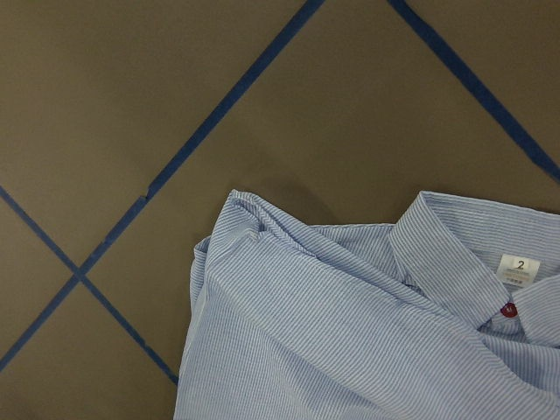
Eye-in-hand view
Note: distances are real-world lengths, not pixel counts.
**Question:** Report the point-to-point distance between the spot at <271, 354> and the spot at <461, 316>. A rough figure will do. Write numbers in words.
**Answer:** Fifteen centimetres.

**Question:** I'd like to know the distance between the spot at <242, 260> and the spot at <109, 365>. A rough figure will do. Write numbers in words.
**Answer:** Twenty-three centimetres.

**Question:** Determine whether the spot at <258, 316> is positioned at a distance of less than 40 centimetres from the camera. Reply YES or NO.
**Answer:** YES.

